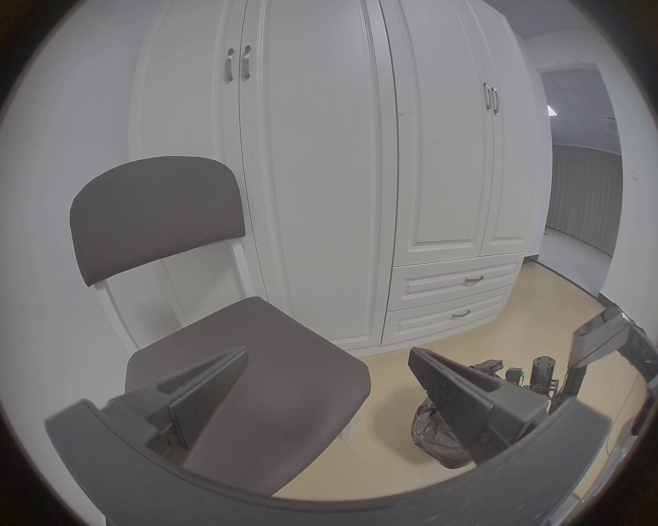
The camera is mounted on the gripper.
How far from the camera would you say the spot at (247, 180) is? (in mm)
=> 399 millimeters
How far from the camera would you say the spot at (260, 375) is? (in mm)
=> 236 millimeters
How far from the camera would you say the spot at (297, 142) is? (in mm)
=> 377 millimeters
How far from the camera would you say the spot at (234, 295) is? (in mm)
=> 526 millimeters
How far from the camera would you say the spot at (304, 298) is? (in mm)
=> 558 millimeters
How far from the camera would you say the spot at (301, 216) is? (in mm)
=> 454 millimeters
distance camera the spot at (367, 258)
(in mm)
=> 523 millimeters
